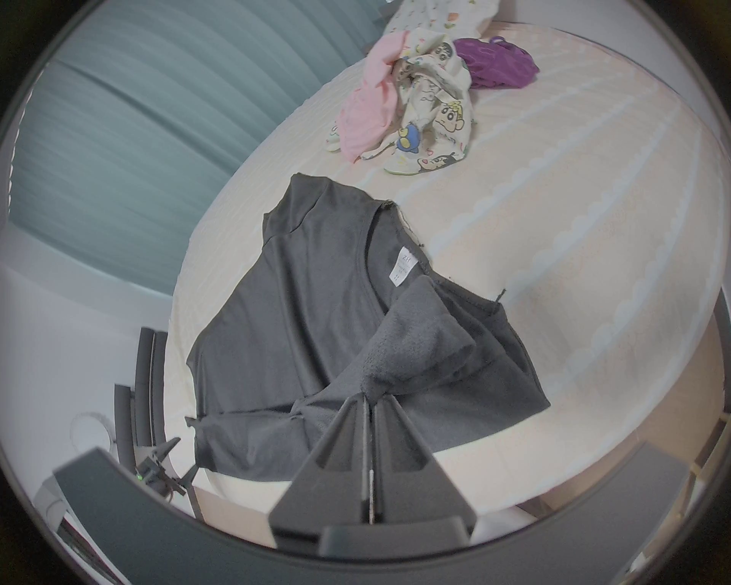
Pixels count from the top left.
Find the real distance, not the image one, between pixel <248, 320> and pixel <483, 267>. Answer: 33.6 centimeters
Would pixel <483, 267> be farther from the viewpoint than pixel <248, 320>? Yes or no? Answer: no
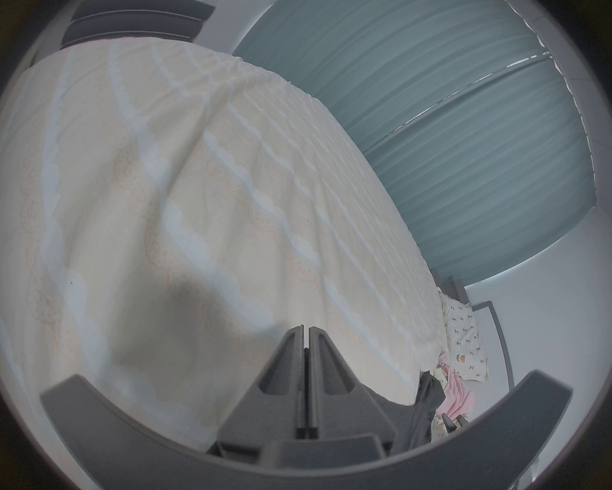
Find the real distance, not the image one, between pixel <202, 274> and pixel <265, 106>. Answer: 32.8 centimeters
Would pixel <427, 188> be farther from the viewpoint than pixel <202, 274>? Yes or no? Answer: yes
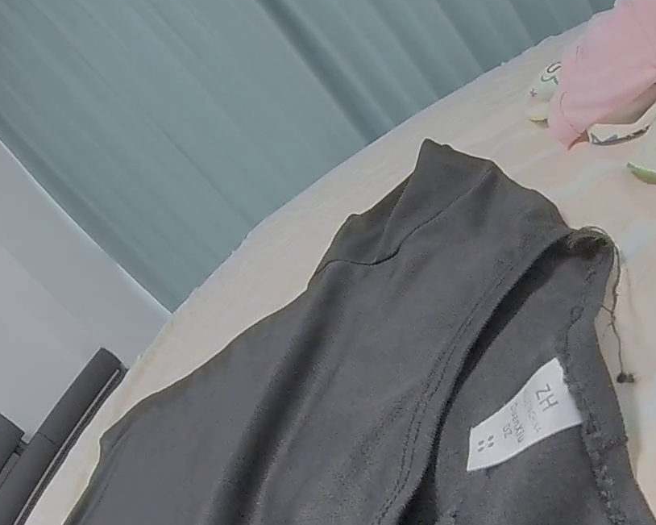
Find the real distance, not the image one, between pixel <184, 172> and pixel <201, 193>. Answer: 12.4 centimeters
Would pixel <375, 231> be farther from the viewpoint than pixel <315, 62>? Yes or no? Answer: no
